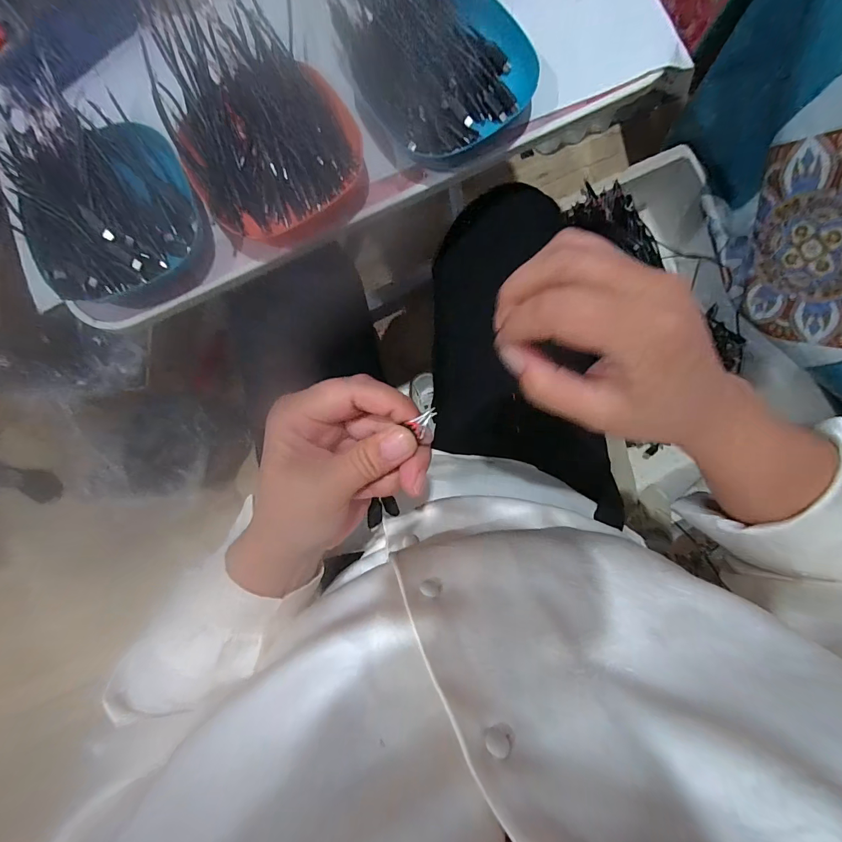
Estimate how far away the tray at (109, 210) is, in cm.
33.4
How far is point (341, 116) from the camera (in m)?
0.317
